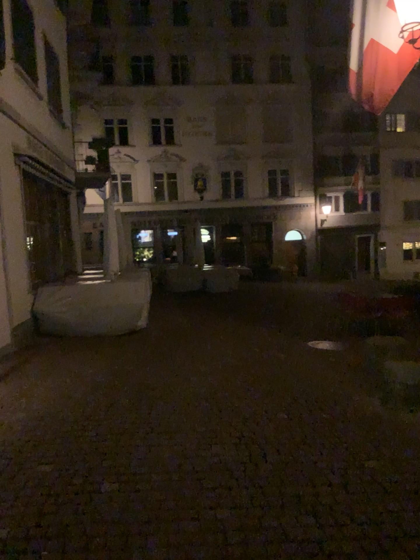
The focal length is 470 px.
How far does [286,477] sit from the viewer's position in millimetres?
3037

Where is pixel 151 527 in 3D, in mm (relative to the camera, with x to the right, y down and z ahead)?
(-310, 1352, 2500)

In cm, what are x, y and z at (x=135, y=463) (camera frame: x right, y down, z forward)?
(-51, 131, 323)

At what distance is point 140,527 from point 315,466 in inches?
50.8

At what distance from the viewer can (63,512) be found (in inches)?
105

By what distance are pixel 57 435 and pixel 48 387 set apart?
1.34m

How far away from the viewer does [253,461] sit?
3.26 m

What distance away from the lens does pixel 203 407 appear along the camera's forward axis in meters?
4.38

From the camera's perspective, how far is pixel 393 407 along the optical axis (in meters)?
4.24

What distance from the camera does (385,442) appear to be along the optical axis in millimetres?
3559

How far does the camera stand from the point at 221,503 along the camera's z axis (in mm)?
2723

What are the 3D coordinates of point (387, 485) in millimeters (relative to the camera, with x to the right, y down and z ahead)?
(1100, 1308, 2893)

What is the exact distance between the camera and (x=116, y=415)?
4141 millimetres

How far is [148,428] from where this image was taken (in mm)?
3848
